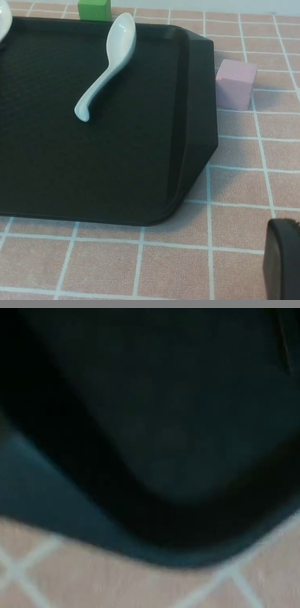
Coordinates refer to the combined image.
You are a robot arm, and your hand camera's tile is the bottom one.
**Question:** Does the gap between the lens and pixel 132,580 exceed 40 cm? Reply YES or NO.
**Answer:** NO

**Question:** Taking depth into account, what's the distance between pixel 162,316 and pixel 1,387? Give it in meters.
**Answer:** It's about 0.053 m.

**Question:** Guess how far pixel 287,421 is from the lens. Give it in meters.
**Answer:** It's about 0.219 m away.

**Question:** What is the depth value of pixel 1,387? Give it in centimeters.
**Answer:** Close to 17.4 cm.

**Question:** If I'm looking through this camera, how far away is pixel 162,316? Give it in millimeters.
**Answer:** 204 mm or so.

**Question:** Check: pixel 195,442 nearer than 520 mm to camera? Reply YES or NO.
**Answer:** YES

